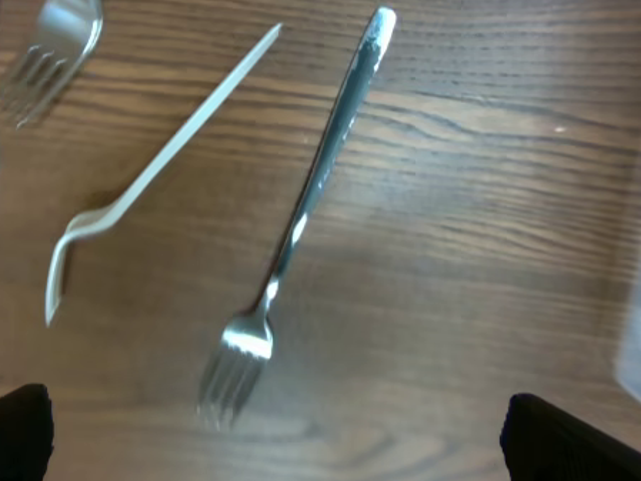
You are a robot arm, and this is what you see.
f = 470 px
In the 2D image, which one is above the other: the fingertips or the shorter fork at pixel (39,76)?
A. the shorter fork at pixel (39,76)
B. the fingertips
A.
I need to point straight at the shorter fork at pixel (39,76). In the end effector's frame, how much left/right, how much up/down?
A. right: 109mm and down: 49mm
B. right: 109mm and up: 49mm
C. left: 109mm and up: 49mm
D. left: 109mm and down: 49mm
C.
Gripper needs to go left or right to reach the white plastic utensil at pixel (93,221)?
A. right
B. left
B.
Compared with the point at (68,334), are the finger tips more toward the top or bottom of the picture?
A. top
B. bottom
B.
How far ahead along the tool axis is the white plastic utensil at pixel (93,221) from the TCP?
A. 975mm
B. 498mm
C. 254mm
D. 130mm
D.
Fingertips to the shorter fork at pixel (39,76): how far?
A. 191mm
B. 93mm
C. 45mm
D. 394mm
A.
